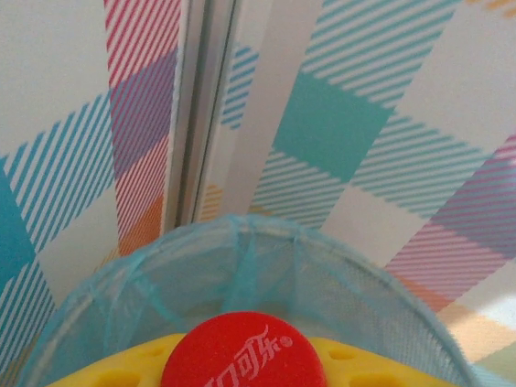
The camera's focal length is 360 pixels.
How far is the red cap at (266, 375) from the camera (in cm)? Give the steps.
Real span ≈ 2.9 cm
Opposite edges: (162, 375), (325, 375)
Apparent span = 325 − 162 = 163 px
Distance from the camera = focal length × real span ÷ apparent span = 360 × 2.9 ÷ 163 = 6.4 cm
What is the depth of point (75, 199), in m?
0.258
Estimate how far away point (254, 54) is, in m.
0.316
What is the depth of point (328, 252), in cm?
26.4
